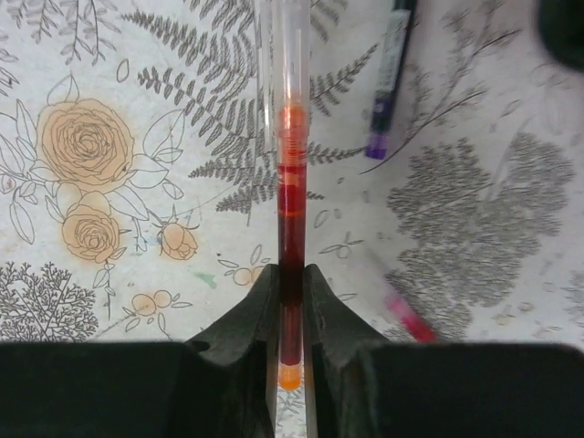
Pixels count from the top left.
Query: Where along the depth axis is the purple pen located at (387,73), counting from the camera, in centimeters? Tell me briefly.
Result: 15.9 cm from the camera.
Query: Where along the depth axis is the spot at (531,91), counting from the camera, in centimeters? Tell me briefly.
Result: 17.4 cm from the camera.
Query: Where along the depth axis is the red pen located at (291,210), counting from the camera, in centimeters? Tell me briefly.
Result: 12.8 cm from the camera.
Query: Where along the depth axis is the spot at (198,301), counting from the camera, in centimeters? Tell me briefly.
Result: 19.8 cm from the camera.
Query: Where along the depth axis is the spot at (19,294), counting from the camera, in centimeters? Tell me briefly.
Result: 19.0 cm from the camera.
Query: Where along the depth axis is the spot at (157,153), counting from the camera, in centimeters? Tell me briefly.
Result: 17.3 cm from the camera.
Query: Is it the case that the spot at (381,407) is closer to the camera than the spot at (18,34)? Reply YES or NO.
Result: YES.
